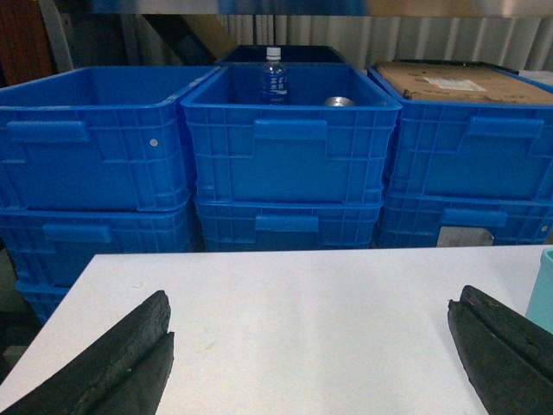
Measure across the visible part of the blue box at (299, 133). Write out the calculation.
Actual size ≈ 28.7 cm
Endpoints: (191, 132), (389, 134)
Apparent size = √((389 − 191)² + (134 − 132)²) = 198 px
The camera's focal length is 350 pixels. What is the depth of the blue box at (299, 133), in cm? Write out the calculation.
Depth = focal length × actual size / apparent size = 350 × 28.7 / 198 = 50.7 cm
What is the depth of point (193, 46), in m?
1.211
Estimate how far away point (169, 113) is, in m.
0.478
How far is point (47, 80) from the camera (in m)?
0.638
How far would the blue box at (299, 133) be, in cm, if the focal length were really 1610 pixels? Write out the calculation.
Depth = focal length × actual size / apparent size = 1610 × 28.7 / 198 = 233.4 cm
